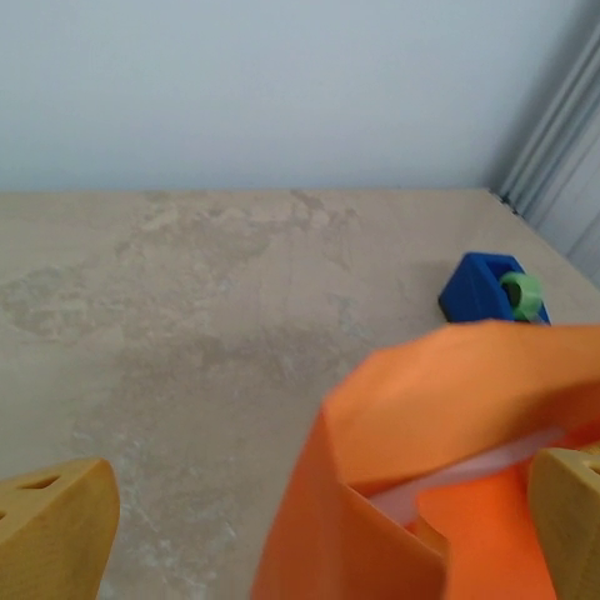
Along the camera's depth axis, the orange paper seen at (435, 400) relative to the green roll is closer.
For horizontal centring in the image, the orange paper seen at (435, 400) has to move to the left.
In this shot, the vertical image direction of the green roll with respect to the orange paper seen at (435, 400) is up.
Answer: to be horizontally centred in the photo, the green roll moves left.
